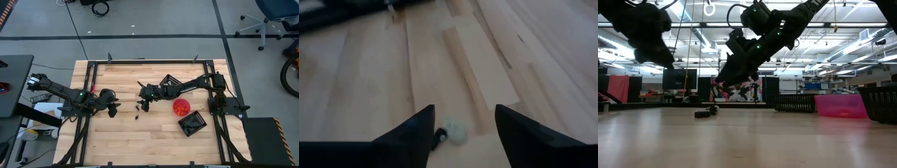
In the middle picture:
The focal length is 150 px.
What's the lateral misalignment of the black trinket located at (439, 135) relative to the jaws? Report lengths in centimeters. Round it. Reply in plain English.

From here, 2cm to the left.

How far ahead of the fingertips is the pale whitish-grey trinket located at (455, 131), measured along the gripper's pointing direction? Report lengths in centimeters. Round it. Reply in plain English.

That'd be 4cm.

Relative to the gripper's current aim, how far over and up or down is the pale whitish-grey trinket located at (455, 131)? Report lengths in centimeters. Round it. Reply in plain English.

Move 0cm to the left and 5cm down.

